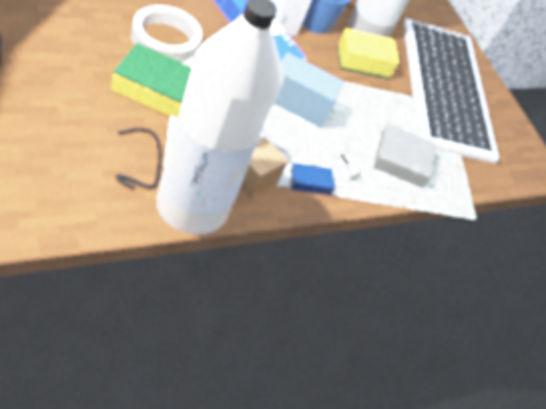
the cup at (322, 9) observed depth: 109 cm.
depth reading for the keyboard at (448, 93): 113 cm.
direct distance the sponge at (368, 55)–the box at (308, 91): 17 cm.
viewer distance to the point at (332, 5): 108 cm.
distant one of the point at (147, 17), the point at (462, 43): The point at (462, 43).
